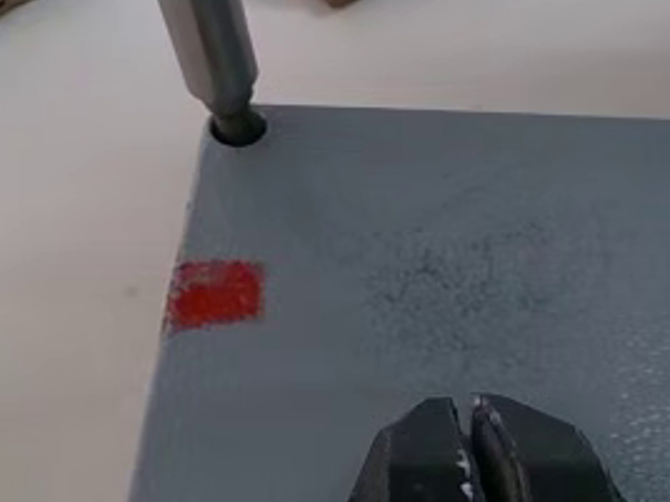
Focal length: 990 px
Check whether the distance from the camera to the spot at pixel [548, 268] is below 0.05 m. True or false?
False.
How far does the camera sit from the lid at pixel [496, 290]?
Around 0.107 m.
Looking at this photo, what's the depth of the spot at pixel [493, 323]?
0.104 m, roughly.
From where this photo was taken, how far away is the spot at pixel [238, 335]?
Somewhere near 0.103 m.
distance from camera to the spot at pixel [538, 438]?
Around 0.089 m.
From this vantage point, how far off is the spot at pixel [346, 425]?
Looks like 0.094 m.
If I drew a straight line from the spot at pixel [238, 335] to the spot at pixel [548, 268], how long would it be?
It comes to 0.035 m.
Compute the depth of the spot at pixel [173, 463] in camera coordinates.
Roughly 0.093 m from the viewpoint.
